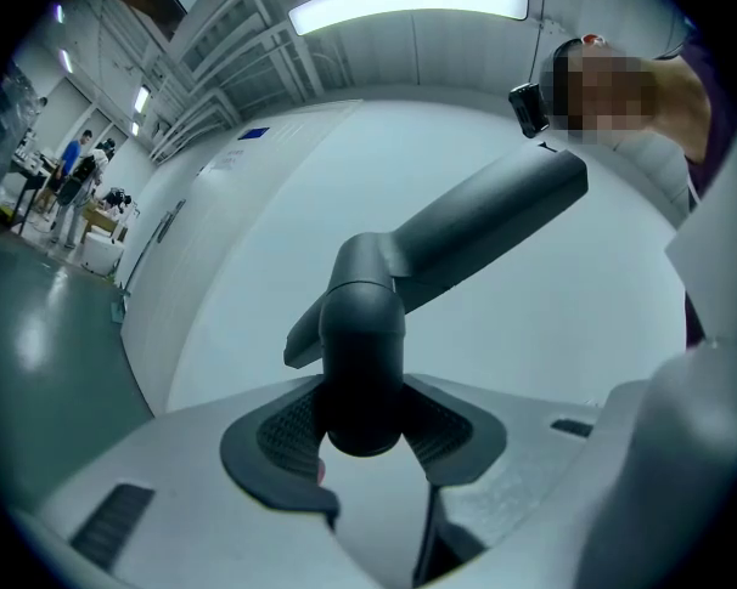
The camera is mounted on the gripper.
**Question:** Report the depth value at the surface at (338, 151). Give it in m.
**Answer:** 0.686 m

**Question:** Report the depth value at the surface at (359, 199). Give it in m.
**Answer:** 0.578 m

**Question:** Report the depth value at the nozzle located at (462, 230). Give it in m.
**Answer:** 0.091 m

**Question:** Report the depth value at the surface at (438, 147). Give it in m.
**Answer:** 0.605 m

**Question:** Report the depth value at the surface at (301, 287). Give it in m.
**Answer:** 0.524 m

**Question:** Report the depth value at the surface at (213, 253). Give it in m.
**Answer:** 0.643 m

